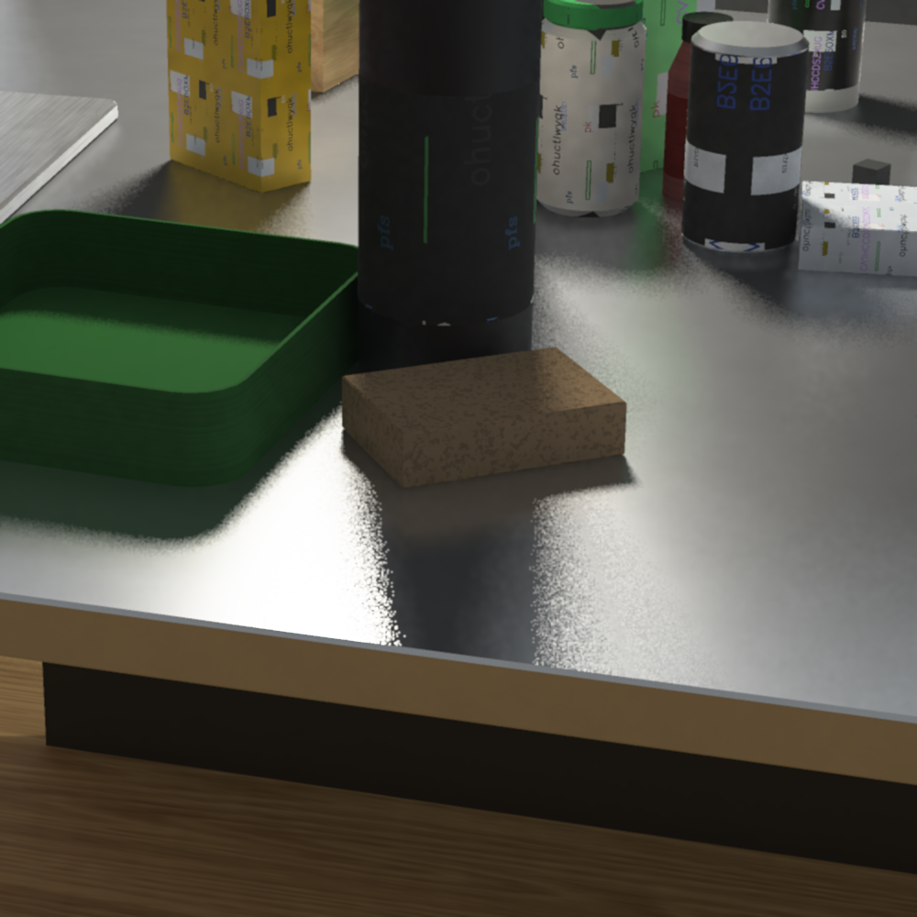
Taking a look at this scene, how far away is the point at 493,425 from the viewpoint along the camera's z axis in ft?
4.131

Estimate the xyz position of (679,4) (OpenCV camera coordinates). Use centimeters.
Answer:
(13.5, -27.8, 167.9)

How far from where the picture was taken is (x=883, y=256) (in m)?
1.532

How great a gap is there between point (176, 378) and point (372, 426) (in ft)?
0.444

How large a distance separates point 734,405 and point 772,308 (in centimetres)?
14.5

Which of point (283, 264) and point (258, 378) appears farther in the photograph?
point (283, 264)

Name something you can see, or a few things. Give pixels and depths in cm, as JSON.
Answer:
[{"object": "can", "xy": [744, 138], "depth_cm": 152.9}, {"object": "box", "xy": [482, 416], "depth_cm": 126.3}]

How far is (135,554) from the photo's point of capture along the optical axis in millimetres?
1184

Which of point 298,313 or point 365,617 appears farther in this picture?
point 298,313

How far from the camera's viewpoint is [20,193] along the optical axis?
5.294 feet

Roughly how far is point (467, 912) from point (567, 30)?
0.927 meters

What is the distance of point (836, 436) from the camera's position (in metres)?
1.321

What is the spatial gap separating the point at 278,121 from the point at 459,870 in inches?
34.79

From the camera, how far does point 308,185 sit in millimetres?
1668

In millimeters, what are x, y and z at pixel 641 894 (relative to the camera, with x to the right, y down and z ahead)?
(153, 365, 2296)

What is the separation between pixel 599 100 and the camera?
5.208ft

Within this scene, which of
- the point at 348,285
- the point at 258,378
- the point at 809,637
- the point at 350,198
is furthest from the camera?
the point at 350,198

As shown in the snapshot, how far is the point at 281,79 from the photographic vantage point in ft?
5.363
